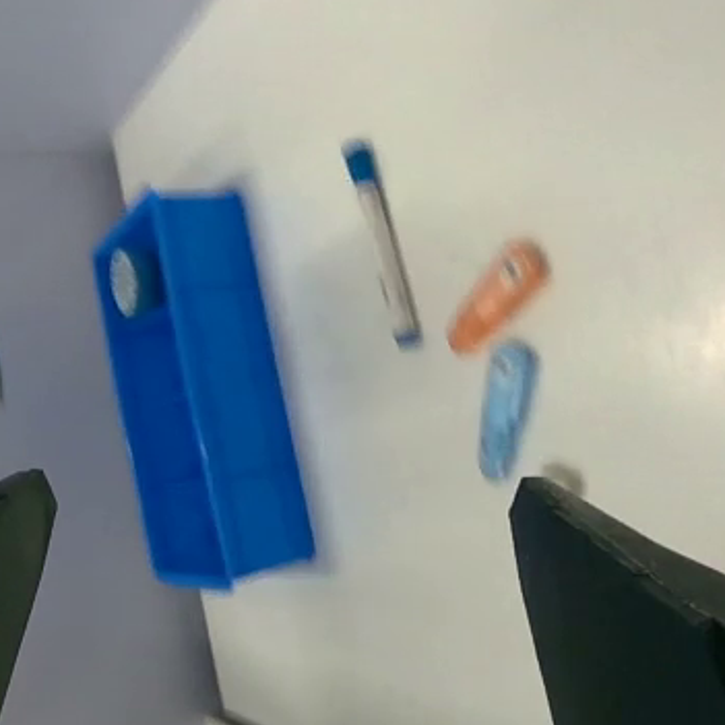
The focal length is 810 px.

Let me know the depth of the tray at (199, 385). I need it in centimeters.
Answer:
66.8 centimetres.
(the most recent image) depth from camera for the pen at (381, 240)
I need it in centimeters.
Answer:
54.8 centimetres.
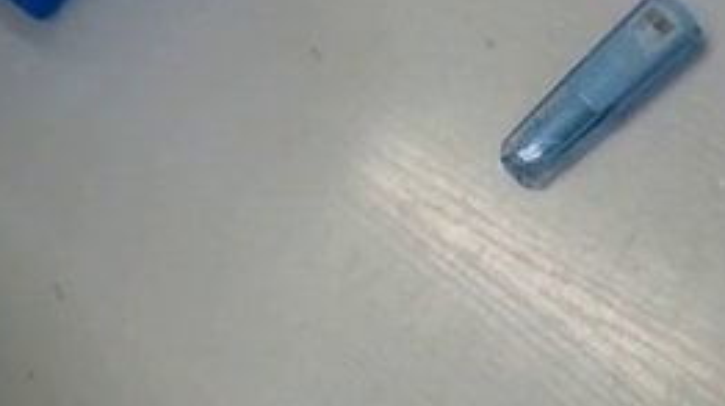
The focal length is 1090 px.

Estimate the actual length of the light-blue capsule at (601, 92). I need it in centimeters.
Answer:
8.6 centimetres.
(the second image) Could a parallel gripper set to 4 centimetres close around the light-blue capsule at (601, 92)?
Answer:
Yes.
